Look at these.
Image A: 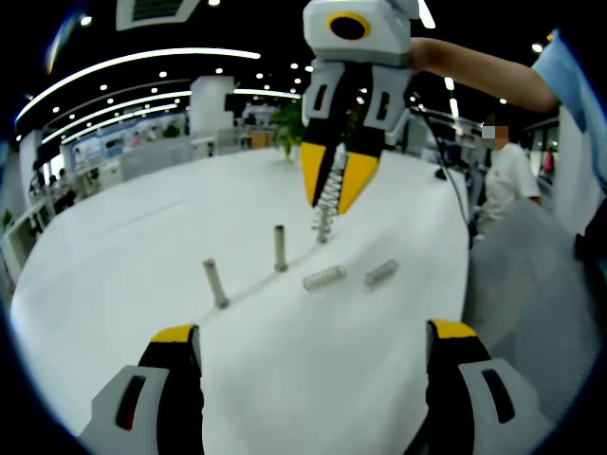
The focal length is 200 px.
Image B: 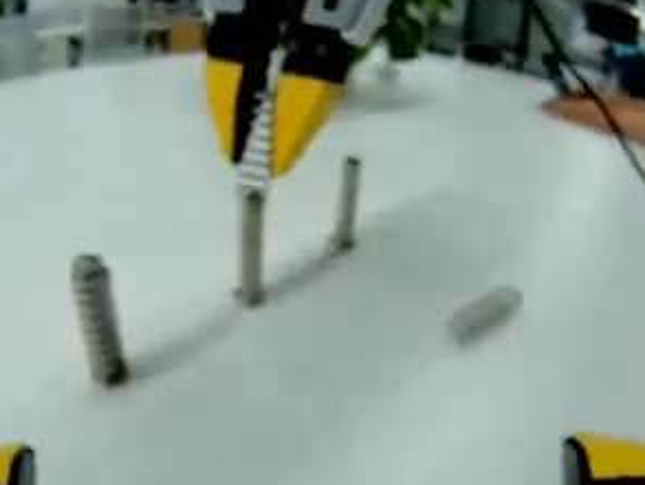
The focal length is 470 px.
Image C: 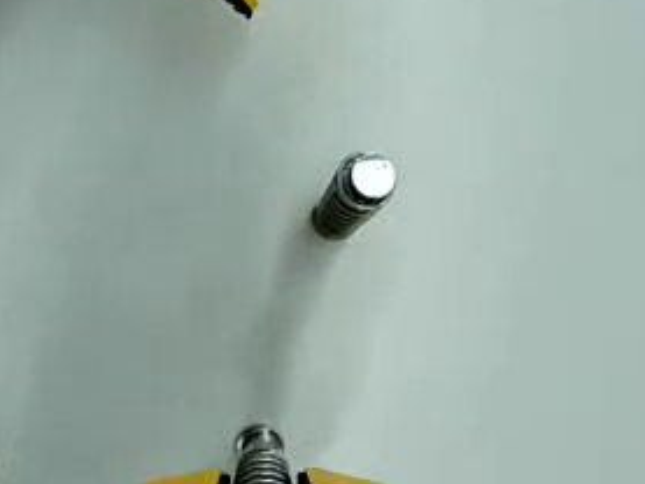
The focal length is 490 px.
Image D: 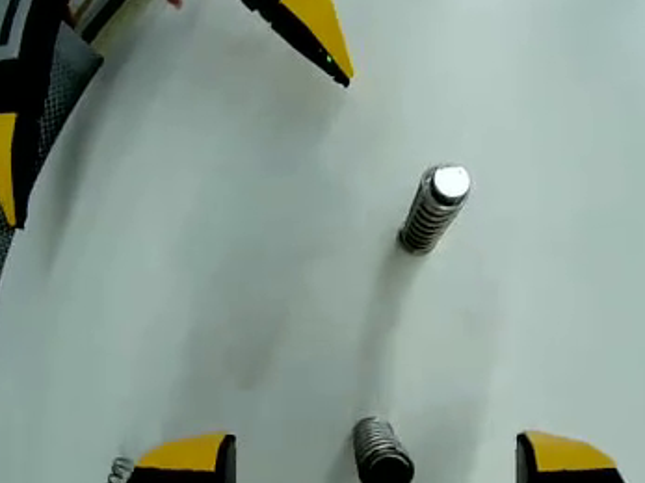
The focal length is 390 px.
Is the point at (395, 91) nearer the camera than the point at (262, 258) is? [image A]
yes

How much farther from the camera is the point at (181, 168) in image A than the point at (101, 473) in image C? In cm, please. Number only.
61.8

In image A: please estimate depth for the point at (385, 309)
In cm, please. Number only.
19.2

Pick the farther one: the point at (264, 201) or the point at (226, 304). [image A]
point at (264, 201)

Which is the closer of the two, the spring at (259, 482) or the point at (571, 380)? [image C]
spring at (259, 482)

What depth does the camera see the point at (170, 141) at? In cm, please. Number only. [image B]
46.6

